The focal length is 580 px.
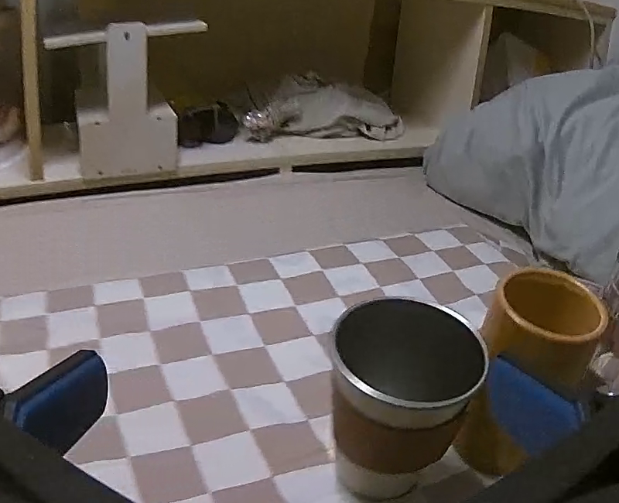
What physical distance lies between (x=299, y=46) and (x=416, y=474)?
87.4 centimetres

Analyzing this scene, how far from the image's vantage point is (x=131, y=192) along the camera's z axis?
729 mm

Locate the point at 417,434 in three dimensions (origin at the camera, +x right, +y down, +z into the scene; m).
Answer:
(0.054, 0.092, 0.277)

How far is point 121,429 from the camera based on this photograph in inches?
13.69

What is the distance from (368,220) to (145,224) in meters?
0.284

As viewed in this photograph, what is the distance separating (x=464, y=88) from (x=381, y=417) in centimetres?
79.2

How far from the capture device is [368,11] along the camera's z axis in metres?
1.048

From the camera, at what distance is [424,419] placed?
0.268 metres

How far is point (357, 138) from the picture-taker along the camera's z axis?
0.932m

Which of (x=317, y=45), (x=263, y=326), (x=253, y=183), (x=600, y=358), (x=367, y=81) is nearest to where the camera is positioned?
(x=600, y=358)

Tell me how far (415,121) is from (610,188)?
493 mm

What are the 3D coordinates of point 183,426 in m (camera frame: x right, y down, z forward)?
(-0.081, 0.115, 0.359)

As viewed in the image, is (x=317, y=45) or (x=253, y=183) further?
(x=317, y=45)

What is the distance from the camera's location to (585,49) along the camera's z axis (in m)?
1.009

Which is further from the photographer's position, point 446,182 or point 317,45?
point 317,45

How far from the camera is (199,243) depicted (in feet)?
2.115

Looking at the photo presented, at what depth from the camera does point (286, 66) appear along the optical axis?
3.382 ft

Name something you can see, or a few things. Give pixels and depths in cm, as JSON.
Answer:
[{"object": "checkered cloth", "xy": [206, 315], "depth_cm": 45.5}, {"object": "ochre cup", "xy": [547, 346], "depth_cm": 28.5}, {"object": "brown sleeve", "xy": [397, 442], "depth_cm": 28.1}]
